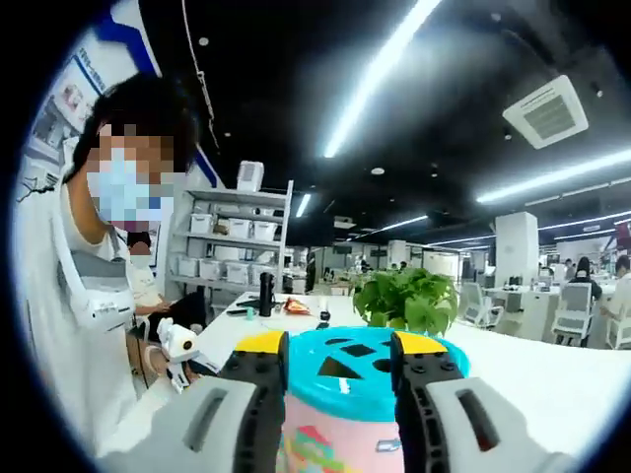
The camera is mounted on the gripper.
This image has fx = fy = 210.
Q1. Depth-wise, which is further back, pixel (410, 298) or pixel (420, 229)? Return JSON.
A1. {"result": "pixel (420, 229)"}

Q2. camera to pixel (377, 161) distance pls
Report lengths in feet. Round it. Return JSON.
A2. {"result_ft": 10}

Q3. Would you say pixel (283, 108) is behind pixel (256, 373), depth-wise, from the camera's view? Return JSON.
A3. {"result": true}

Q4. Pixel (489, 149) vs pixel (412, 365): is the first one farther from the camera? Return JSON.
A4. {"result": true}

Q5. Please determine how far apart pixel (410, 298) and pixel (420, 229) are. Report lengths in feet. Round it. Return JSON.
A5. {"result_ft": 19}

